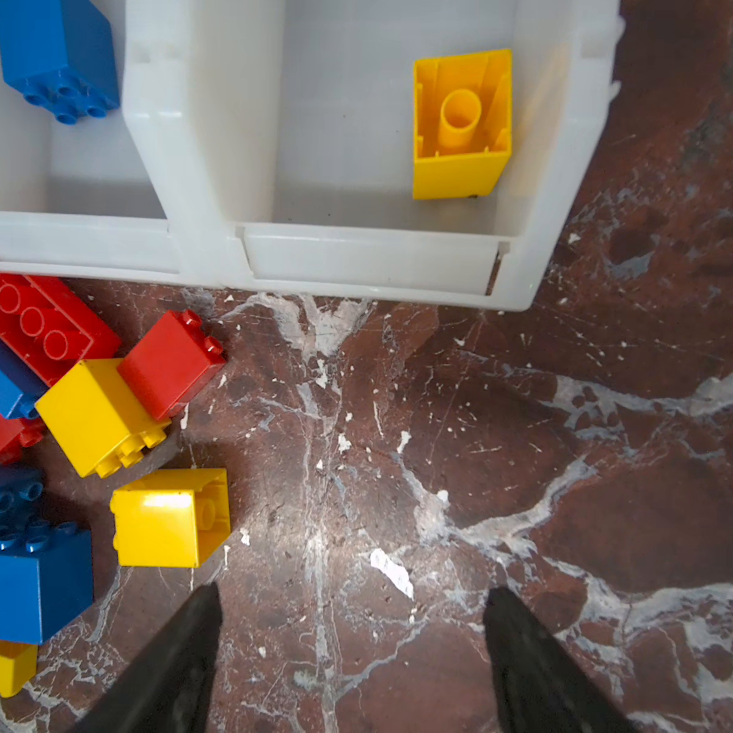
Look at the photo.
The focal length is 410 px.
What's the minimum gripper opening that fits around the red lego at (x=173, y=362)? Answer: 43 millimetres
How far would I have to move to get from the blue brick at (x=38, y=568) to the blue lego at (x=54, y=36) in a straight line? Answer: 217 millimetres
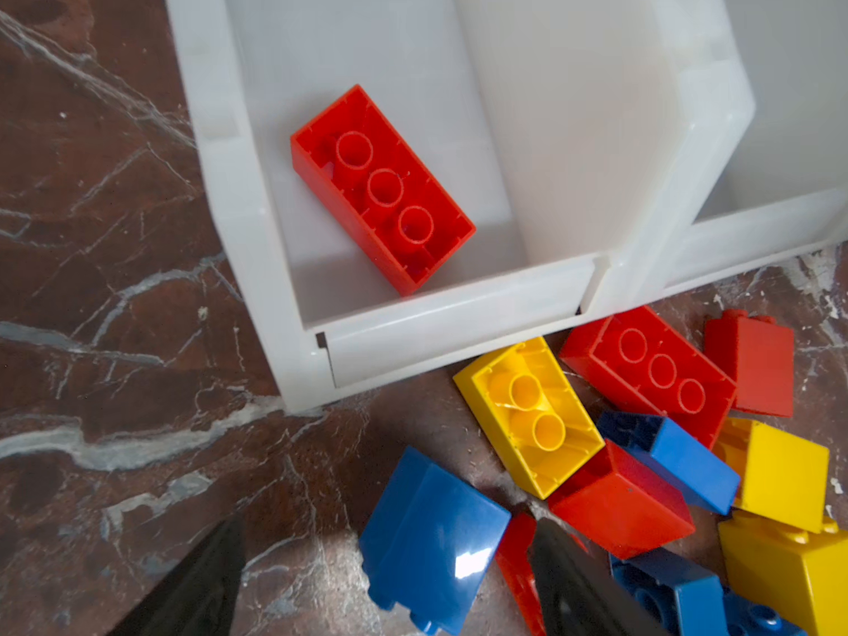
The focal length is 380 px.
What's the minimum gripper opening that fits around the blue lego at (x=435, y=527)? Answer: 40 millimetres
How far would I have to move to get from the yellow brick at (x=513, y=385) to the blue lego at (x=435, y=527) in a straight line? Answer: 55 millimetres
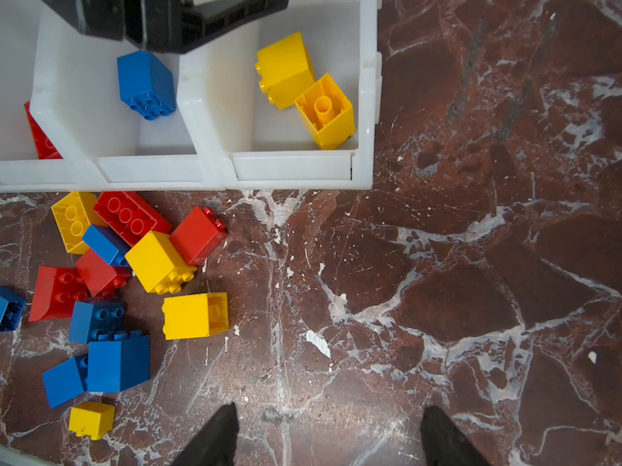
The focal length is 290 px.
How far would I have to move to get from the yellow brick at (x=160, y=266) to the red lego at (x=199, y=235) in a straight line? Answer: 39 millimetres
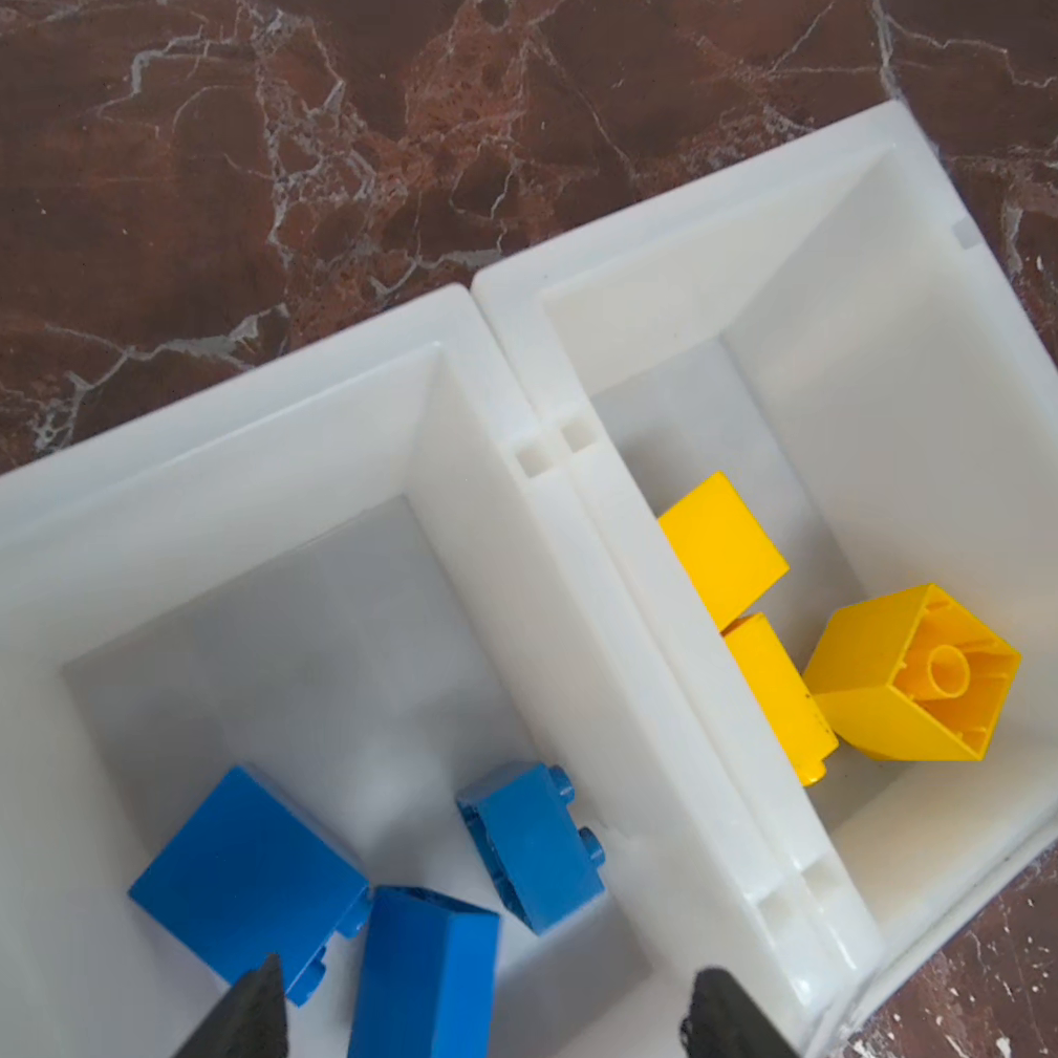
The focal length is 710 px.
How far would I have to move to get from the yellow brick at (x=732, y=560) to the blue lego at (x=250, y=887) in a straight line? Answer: 138 millimetres
